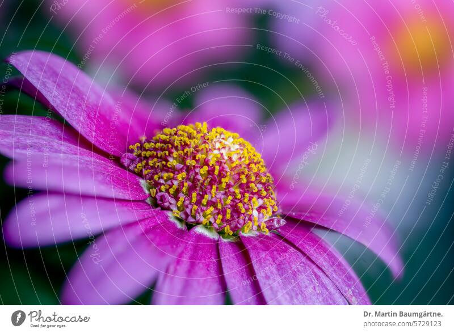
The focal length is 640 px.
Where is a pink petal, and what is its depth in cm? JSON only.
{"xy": [68, 218], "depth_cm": 5.8}
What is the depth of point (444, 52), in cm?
6.7
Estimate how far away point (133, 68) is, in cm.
6.5
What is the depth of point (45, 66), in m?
0.061
